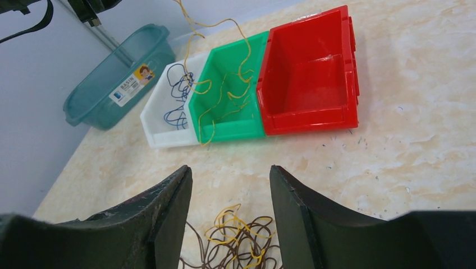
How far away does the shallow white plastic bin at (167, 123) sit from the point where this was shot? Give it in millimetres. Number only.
486
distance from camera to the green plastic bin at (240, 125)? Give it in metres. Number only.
0.362
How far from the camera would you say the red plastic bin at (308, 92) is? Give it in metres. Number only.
0.388
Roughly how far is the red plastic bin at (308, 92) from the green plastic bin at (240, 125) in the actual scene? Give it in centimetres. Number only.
12.5
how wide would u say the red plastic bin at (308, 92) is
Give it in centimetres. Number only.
12.2
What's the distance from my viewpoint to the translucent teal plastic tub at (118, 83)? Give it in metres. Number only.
0.610
